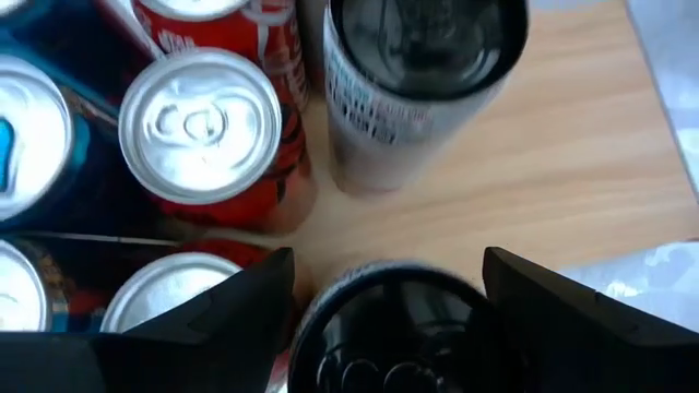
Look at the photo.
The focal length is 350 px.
Hey, is the upright can at pixel (394, 334) within 7.3 centimetres of your fingertips right now? Answer yes or no.
Yes
